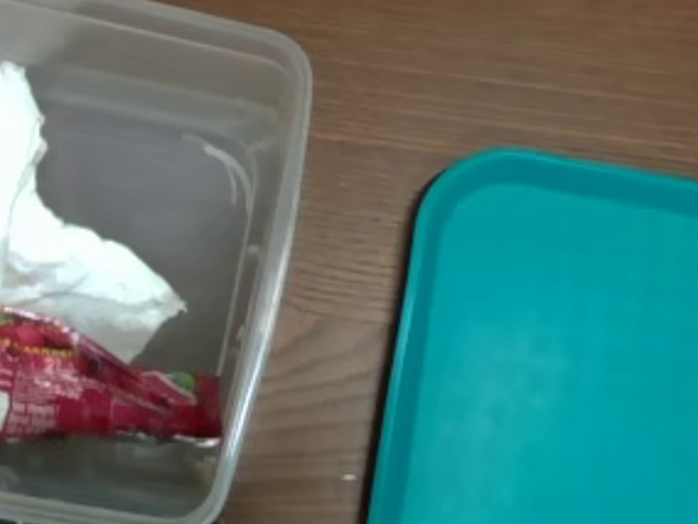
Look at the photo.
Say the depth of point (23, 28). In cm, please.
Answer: It's 32.9 centimeters away.
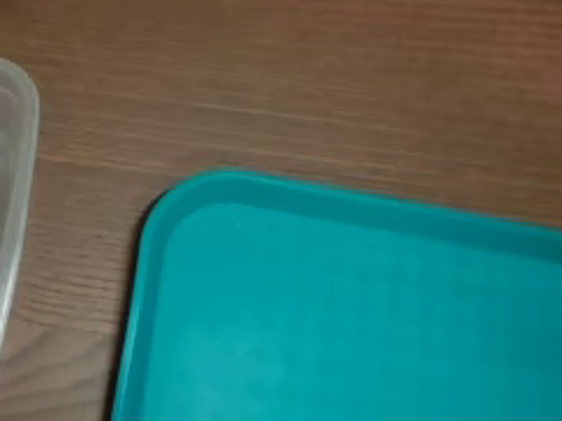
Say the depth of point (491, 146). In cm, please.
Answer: It's 47.2 centimeters away.
